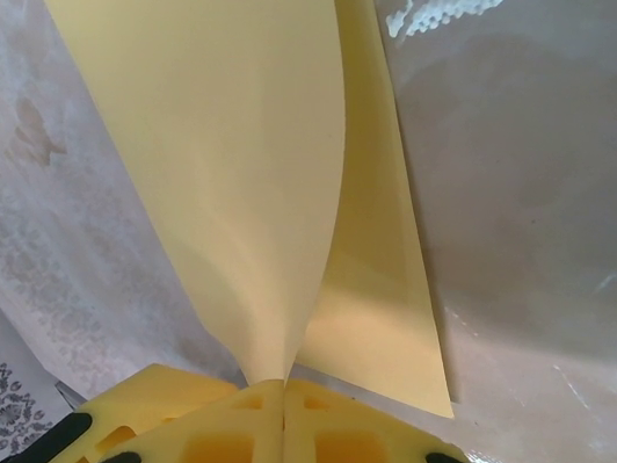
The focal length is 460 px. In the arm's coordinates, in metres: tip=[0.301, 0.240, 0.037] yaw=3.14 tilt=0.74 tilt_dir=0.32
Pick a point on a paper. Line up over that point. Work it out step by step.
Paper: pixel (371, 335)
Going straight down, the gripper lands at: (360, 322)
Offset right in the image ≈ 0.003 m
Offset up in the image ≈ -0.003 m
Image right, in the arm's axes = (cos(yaw), sin(yaw)) = (cos(3.14), sin(3.14)) = (-1.000, 0.002)
Image up, in the arm's axes = (-sin(yaw), cos(yaw)) = (-0.002, -1.000)
Move = offset right × image right + offset up × image up = 0.003 × (-1.000, 0.002) + (-0.003) × (-0.002, -1.000) = (-0.003, 0.003) m
Goal = tip + move = (0.301, 0.240) + (-0.003, 0.003) = (0.298, 0.243) m
Distance to move = √((-0.003)² + 0.003²) = 0.004 m
Lined up already (within 0.02 m)? 0.004 < 0.02, so yes
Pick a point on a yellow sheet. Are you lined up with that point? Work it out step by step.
Yellow sheet: pixel (204, 50)
Going straight down, the gripper lands at: (360, 322)
Offset right in the image ≈ -0.042 m
Offset up in the image ≈ 0.057 m
Image right, in the arm's axes = (cos(yaw), sin(yaw)) = (cos(3.14), sin(3.14)) = (-1.000, 0.002)
Image up, in the arm's axes = (-sin(yaw), cos(yaw)) = (-0.002, -1.000)
Move = offset right × image right + offset up × image up = -0.042 × (-1.000, 0.002) + 0.057 × (-0.002, -1.000) = (0.042, -0.057) m
Goal = tip + move = (0.301, 0.240) + (0.042, -0.057) = (0.343, 0.183) m
Distance to move = √(0.042² + (-0.057)²) = 0.071 m
Lined up (within 0.02 m)? 0.071 ≥ 0.02, so no
